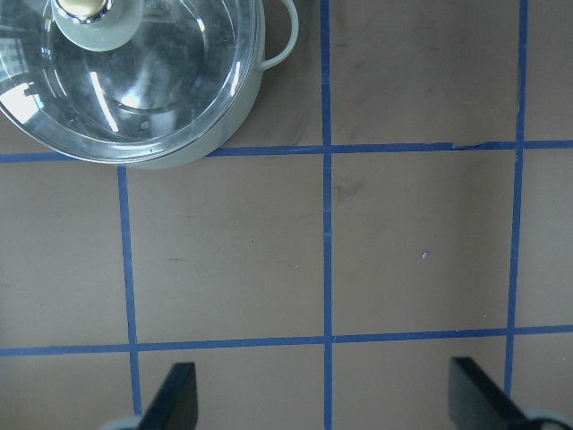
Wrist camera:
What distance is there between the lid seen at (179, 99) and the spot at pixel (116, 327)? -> Roughly 0.301 m
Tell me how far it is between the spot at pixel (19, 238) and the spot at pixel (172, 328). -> Roughly 0.210 m
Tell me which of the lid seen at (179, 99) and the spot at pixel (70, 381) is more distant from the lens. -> The spot at pixel (70, 381)
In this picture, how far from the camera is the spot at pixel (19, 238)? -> Roughly 0.491 m
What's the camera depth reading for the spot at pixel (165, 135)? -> Roughly 0.368 m
